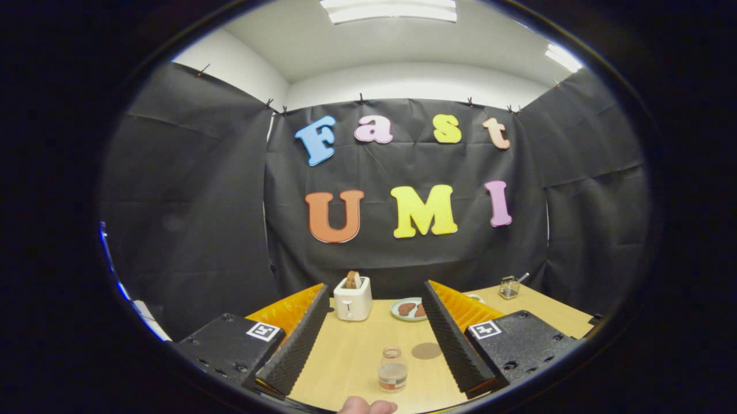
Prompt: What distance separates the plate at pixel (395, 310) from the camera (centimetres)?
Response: Roughly 72.3 centimetres

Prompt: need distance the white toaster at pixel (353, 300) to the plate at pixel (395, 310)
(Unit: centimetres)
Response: Roughly 22.8 centimetres

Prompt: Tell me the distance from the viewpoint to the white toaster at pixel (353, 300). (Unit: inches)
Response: Roughly 24.9 inches

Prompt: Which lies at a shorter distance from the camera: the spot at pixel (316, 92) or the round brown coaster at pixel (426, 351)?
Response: The round brown coaster at pixel (426, 351)

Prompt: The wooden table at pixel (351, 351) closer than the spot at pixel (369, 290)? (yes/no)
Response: Yes

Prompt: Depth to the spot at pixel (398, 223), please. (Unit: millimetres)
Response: Roughly 971 millimetres

